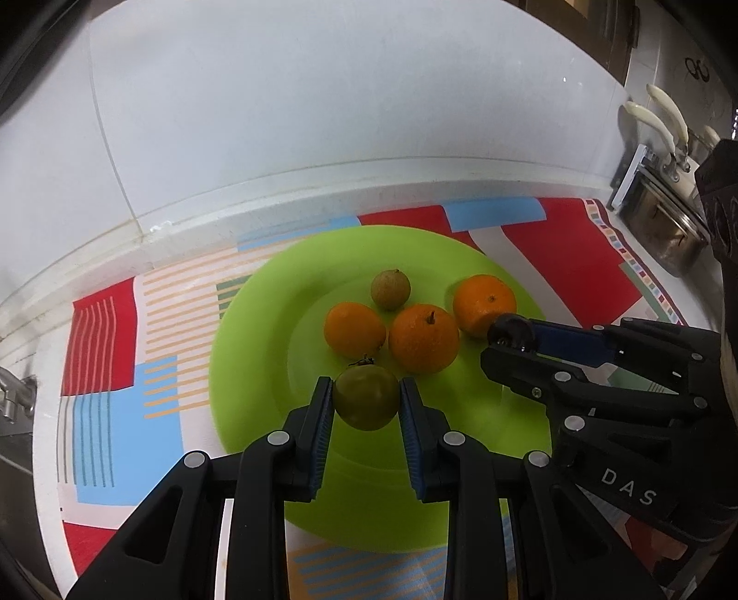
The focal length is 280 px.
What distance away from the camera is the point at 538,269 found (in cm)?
23.7

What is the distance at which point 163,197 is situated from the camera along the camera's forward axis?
169mm

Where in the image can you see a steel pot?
[664,230]

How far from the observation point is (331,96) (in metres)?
0.163

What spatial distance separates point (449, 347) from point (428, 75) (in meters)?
0.212

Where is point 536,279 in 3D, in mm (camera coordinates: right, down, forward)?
(159, -31, 229)

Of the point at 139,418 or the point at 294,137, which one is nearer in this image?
the point at 139,418

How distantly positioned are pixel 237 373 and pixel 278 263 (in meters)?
0.084

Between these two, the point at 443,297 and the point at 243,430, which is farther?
the point at 443,297

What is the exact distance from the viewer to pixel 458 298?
170 millimetres

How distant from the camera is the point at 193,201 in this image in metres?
0.184

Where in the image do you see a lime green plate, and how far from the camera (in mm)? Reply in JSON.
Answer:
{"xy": [258, 369], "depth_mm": 150}

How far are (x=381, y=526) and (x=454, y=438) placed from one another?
67 millimetres

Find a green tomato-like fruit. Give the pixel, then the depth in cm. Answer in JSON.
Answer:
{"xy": [365, 398], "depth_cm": 10.5}

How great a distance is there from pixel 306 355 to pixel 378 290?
2.36 inches

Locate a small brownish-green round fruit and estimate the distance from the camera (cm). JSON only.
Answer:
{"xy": [390, 289], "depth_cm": 17.6}

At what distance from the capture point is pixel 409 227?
0.240 m

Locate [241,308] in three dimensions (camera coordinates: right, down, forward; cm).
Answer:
(-7.9, -0.3, 16.8)

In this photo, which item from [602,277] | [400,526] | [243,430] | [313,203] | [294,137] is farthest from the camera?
[602,277]

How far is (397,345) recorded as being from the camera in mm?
150

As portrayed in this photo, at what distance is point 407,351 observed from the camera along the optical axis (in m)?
0.147
